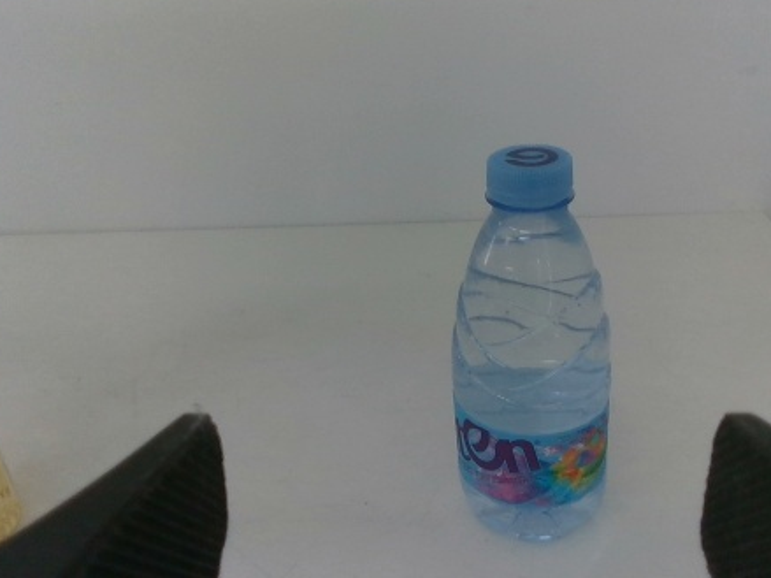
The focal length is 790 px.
From the image, the width of the bottle at (531, 348) is estimated at six centimetres.
The longest measurement of the bottle at (531, 348) is around sixteen centimetres.
Relative to the camera, the bottle at (531, 348) sits at a depth of thirty centimetres.
